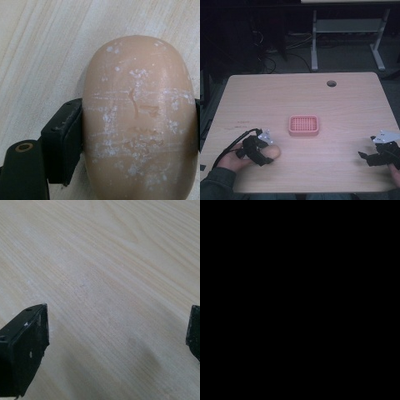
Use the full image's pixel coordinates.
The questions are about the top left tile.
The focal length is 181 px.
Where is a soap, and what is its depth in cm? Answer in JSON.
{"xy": [138, 121], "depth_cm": 7.2}
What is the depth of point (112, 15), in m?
0.12
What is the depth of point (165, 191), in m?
0.07
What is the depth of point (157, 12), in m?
0.12
